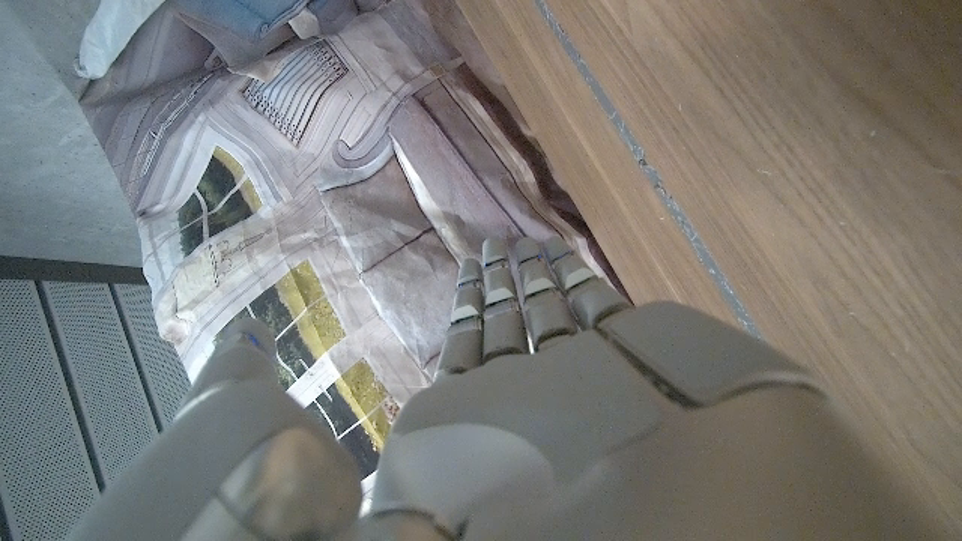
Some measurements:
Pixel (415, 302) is 30.0 centimeters above the tabletop.
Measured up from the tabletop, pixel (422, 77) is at 12.0 centimeters.
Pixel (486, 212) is 13.2 centimeters above the tabletop.
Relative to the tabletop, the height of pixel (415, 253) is 26.6 centimeters.
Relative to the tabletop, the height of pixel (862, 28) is 0.0 centimeters.
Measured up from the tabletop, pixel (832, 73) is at 0.0 centimeters.
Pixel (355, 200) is 33.0 centimeters above the tabletop.
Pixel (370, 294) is 35.7 centimeters above the tabletop.
